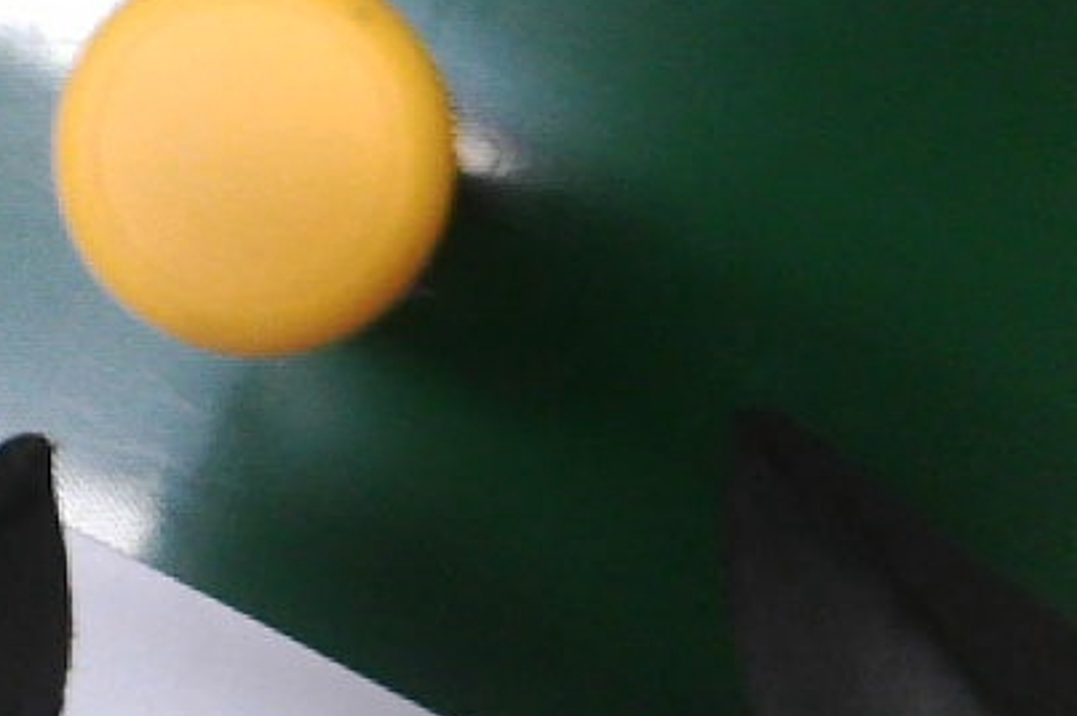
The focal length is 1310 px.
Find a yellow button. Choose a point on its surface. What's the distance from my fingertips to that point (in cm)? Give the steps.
Where the fingertips would meet: at (417, 527), depth ≈ 11.7 cm
Yellow button: at (252, 132), depth ≈ 10.9 cm
Forward = object depth - fingertip depth = 10.9 - 11.7 = -0.8 cm
Right of the fingertips ≈ -1.4 cm
Down from the fingertips ≈ -3.5 cm
Total distance = √(forward² + right² + down²) = √((-0.8)² + (-1.4)² + (-3.5)²) = 3.9 cm
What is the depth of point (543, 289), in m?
0.19
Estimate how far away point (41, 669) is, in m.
0.10
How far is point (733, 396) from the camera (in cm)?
19.2
